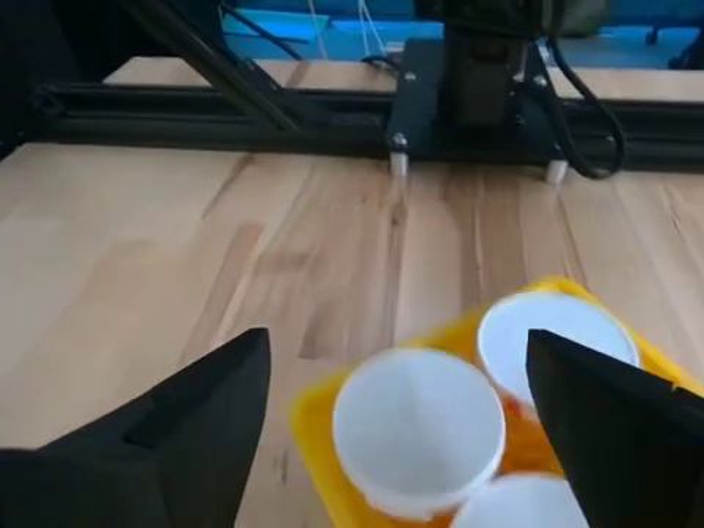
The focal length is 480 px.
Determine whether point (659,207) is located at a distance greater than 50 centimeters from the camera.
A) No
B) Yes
A) No
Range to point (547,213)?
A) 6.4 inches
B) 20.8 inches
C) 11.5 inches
C) 11.5 inches
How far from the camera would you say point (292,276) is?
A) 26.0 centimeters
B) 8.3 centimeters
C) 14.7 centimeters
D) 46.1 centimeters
A) 26.0 centimeters
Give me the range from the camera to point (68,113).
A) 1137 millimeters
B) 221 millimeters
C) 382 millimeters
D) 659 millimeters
C) 382 millimeters
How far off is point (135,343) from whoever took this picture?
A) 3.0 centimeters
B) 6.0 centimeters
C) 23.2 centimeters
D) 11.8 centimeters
C) 23.2 centimeters
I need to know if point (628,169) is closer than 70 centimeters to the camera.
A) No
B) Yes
B) Yes
